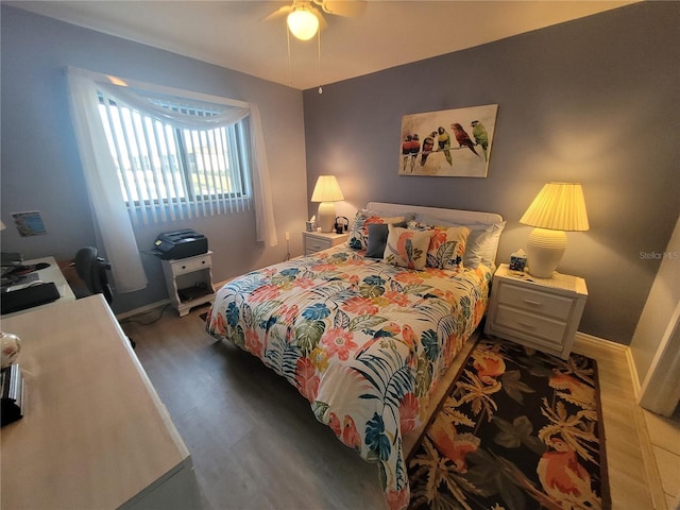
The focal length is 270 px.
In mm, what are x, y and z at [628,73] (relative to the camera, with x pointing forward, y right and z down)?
(1781, 1932, -1213)

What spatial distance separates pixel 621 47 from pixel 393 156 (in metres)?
1.77

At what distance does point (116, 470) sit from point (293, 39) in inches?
109

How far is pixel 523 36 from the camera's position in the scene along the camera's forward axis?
6.77ft

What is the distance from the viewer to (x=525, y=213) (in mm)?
2150

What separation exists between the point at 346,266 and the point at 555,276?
1.67 meters

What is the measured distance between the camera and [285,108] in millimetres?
3408

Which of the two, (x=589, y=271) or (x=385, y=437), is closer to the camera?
(x=385, y=437)

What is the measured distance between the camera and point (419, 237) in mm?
2211

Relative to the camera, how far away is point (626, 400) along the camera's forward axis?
1.67 meters

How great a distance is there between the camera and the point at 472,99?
7.80ft

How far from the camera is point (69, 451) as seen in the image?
59cm

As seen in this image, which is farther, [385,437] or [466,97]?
[466,97]

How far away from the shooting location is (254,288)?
1.87m

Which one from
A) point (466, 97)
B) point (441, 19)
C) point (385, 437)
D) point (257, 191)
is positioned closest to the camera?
point (385, 437)

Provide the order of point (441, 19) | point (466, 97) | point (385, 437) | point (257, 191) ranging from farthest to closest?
point (257, 191) → point (466, 97) → point (441, 19) → point (385, 437)

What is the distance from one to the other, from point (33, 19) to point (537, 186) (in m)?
3.95

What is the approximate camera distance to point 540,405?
164 centimetres

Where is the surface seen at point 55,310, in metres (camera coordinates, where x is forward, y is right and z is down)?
(1.14, -1.22, 0.24)

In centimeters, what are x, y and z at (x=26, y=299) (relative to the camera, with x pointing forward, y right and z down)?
(129, -153, 21)

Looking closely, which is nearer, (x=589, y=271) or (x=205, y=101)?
(x=589, y=271)

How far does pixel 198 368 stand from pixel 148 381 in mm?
1335

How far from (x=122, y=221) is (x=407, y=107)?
114 inches
